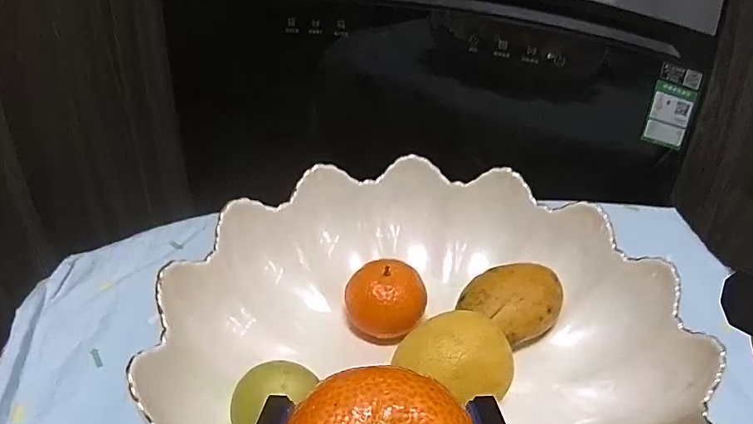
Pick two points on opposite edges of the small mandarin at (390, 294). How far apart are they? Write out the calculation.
Actual size ≈ 5.0 cm
Opposite edges: (351, 330), (416, 271)
Size in the image = √((416 - 351)² + (330 - 271)²) = 88 px
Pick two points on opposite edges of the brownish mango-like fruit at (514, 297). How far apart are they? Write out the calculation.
Actual size ≈ 5.2 cm
Opposite edges: (482, 273), (553, 325)
Size in the image = √((553 - 482)² + (325 - 273)²) = 88 px
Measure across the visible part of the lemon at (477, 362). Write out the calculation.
Actual size ≈ 5.3 cm
Opposite edges: (415, 327), (511, 382)
Size in the image = √((511 - 415)² + (382 - 327)²) = 111 px
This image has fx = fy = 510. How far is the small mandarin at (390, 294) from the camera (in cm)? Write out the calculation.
Distance from the camera = focal length × actual size / size in the image = 510 × 5.0 / 88 = 29.0 cm
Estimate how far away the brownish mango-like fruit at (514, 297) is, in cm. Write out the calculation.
Distance from the camera = focal length × actual size / size in the image = 510 × 5.2 / 88 = 30.1 cm
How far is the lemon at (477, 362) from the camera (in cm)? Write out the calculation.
Distance from the camera = focal length × actual size / size in the image = 510 × 5.3 / 111 = 24.4 cm
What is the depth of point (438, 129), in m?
0.52
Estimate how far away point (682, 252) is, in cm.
37.3
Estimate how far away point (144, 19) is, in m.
0.50
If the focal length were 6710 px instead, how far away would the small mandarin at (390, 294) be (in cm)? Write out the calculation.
Distance from the camera = focal length × actual size / size in the image = 6710 × 5.0 / 88 = 381.2 cm
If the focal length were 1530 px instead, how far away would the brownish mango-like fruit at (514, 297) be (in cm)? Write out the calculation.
Distance from the camera = focal length × actual size / size in the image = 1530 × 5.2 / 88 = 90.4 cm
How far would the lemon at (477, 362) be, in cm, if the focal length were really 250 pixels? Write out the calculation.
Distance from the camera = focal length × actual size / size in the image = 250 × 5.3 / 111 = 11.9 cm
